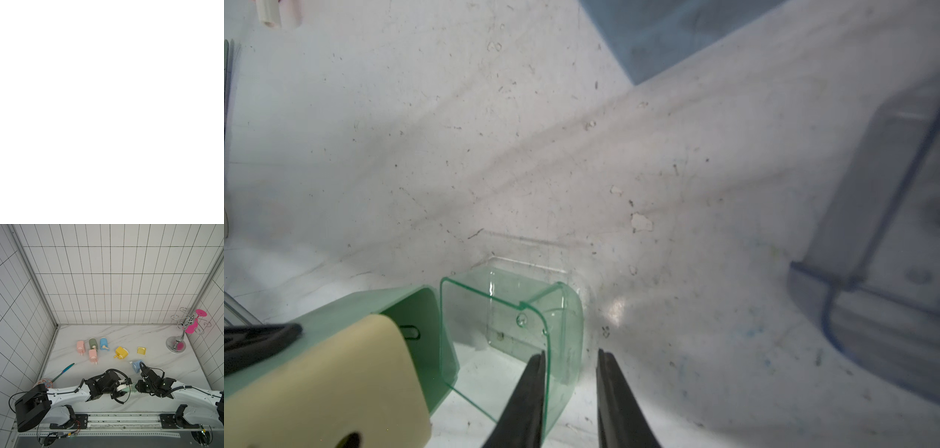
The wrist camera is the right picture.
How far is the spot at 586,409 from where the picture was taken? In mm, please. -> The depth is 121 millimetres.
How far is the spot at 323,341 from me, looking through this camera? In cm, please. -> Approximately 7.9 centimetres.
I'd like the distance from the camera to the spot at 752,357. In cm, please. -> It's about 8.9 centimetres away.
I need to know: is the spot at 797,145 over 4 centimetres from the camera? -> yes
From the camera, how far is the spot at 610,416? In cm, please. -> It's 6.8 centimetres away.
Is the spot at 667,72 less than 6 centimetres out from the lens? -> no
